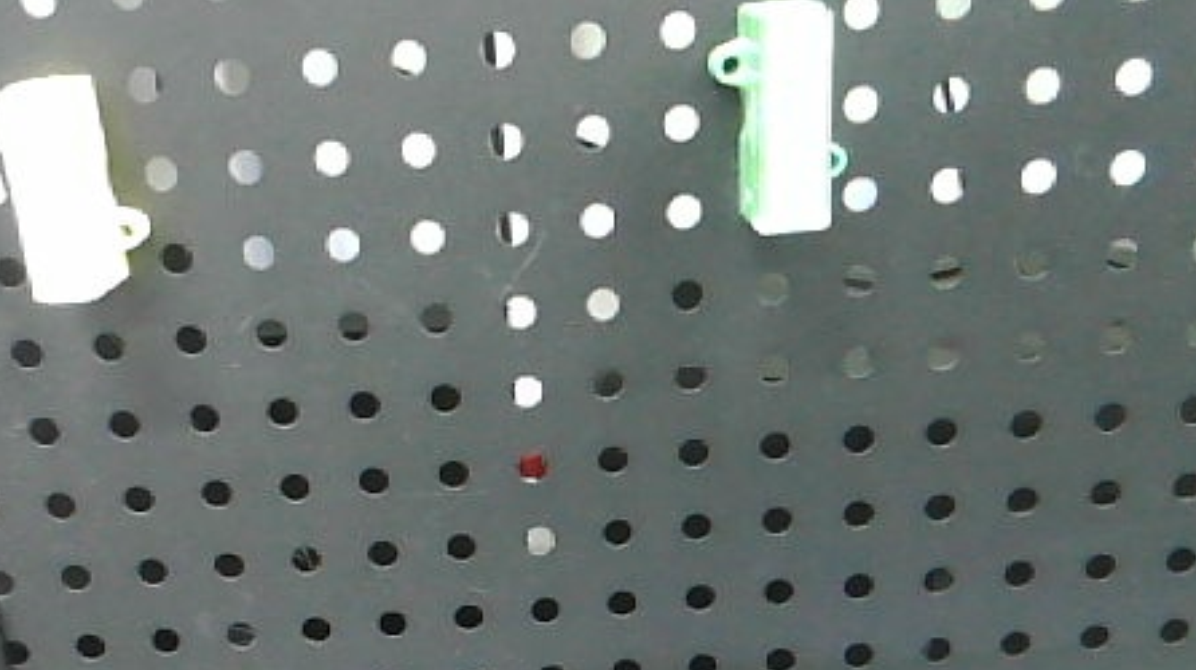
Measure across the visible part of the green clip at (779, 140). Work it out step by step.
Real size ≈ 3.9 cm
Opposite edges: (766, 1), (788, 231)
Size in pixels = √((788 - 766)² + (231 - 1)²) = 231 px
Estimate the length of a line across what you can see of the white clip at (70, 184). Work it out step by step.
Real size ≈ 3.9 cm
Opposite edges: (44, 77), (99, 298)
Size in pixels = √((99 - 44)² + (298 - 77)²) = 228 px
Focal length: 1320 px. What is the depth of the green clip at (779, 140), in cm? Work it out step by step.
Depth = focal length · real size / size in pixels = 1320 · 3.9 / 231 = 22.3 cm
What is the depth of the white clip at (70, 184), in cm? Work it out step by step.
Depth = focal length · real size / size in pixels = 1320 · 3.9 / 228 = 22.6 cm
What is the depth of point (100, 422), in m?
0.260
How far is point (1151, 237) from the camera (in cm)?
25.1
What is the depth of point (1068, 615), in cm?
27.6
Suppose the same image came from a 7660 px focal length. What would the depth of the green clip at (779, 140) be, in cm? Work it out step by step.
Depth = focal length · real size / size in pixels = 7660 · 3.9 / 231 = 129.3 cm
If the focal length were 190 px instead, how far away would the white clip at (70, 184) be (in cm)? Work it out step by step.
Depth = focal length · real size / size in pixels = 190 · 3.9 / 228 = 3.2 cm
